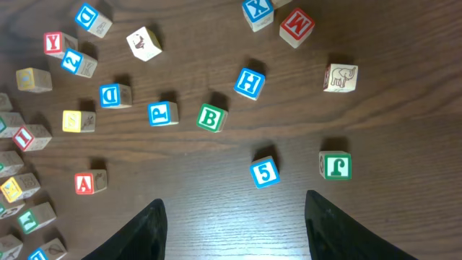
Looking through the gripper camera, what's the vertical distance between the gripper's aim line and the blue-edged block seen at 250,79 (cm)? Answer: up 0.6
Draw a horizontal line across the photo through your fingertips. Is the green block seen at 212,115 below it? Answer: No.
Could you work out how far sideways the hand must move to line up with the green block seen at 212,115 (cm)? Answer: left 2.2
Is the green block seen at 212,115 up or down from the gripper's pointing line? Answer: down
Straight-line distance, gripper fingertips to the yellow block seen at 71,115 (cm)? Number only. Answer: 33.3
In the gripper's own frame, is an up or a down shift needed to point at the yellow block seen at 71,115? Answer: down
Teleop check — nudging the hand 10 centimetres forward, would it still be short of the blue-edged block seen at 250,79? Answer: Yes.
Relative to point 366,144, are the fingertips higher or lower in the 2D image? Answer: Lower.
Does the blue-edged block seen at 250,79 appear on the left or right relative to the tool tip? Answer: right
